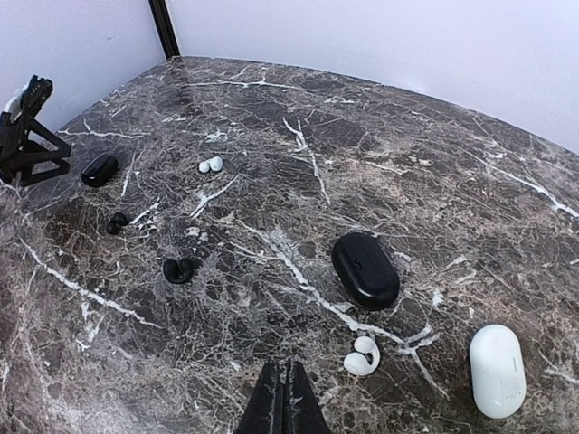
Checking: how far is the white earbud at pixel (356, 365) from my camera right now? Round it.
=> approximately 18 cm
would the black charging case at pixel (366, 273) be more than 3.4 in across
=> nope
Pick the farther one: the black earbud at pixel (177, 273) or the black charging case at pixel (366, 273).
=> the black earbud
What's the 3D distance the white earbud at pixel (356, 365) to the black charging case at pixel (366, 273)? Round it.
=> approximately 7 cm
